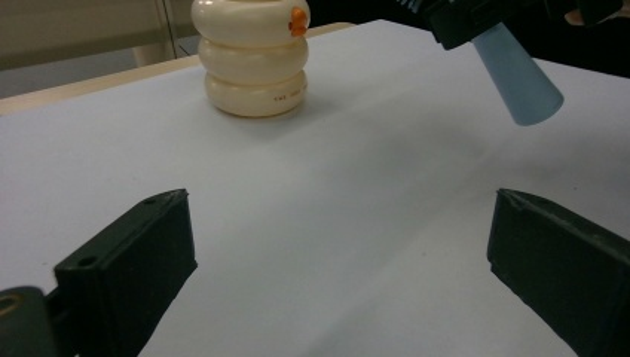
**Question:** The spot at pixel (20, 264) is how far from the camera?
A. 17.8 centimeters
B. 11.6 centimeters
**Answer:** A

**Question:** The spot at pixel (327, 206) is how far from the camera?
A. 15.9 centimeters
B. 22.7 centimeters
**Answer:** B

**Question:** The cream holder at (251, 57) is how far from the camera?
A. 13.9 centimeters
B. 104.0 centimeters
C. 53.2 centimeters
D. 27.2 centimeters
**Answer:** D

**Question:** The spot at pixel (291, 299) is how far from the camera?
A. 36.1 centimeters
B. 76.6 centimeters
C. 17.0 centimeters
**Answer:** C

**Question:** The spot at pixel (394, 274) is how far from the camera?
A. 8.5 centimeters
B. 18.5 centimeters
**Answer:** B

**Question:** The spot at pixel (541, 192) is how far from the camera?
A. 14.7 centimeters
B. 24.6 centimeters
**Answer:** B

